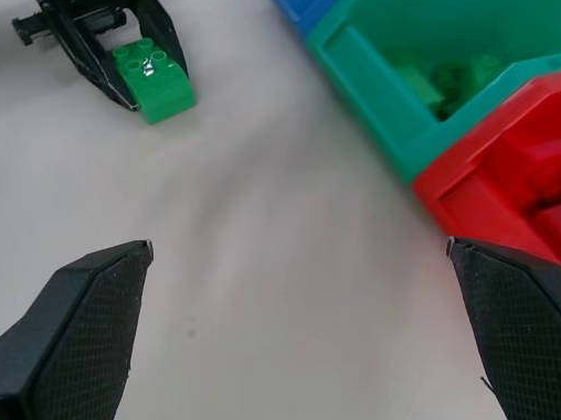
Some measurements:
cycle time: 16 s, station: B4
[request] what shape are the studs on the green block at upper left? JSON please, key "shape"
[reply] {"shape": "round"}
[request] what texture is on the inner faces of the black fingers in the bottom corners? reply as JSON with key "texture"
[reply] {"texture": "fine grid"}
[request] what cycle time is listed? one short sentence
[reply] The listed cycle time is 16 s.
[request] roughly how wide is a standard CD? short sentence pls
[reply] A standard CD is 12 cm across.
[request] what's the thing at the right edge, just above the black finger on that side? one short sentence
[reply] It's a red plastic bin with red pieces inside.
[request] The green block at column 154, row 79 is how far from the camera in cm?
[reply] 25.5
